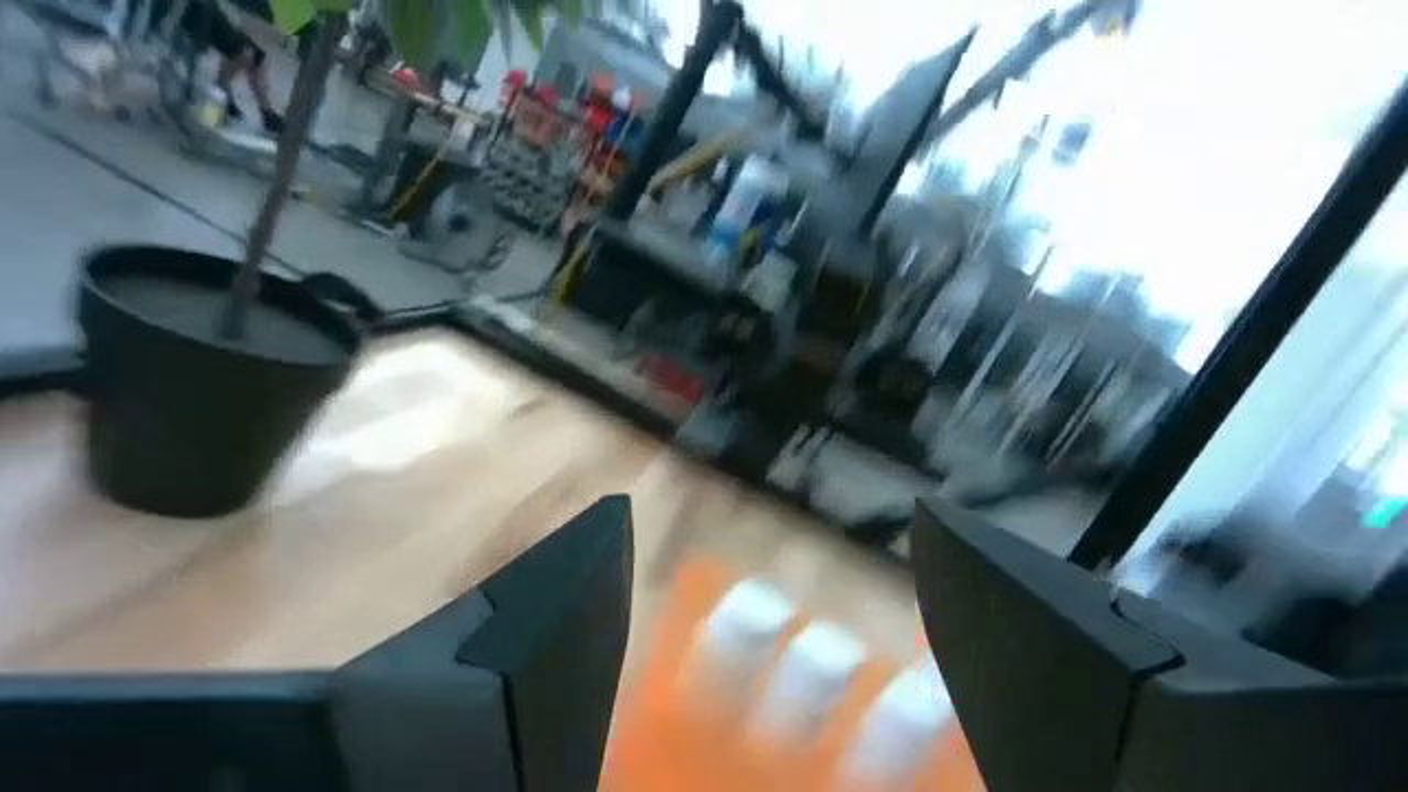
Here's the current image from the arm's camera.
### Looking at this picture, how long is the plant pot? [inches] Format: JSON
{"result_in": 5}

